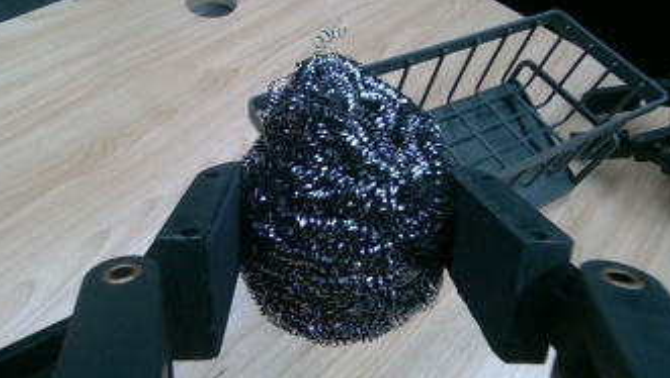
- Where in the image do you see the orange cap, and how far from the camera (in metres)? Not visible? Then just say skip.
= skip
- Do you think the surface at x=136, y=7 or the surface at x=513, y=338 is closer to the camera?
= surface at x=513, y=338
